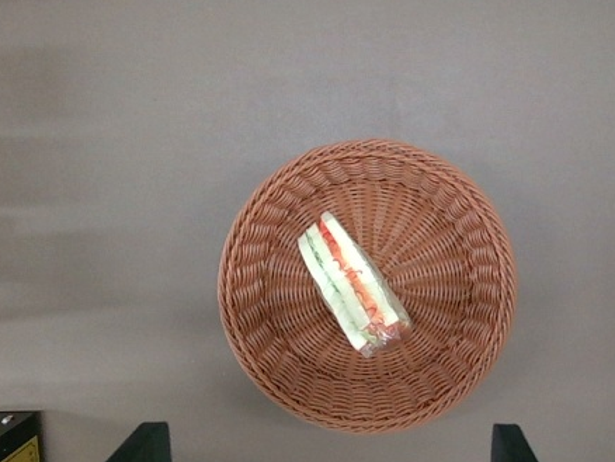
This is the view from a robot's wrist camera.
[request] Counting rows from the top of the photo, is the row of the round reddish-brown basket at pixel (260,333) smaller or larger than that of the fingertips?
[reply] Smaller.
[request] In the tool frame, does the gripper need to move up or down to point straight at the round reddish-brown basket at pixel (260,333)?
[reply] Down.
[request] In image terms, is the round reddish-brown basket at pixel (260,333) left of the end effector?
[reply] Yes.
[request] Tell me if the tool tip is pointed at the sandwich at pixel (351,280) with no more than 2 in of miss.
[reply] Yes.
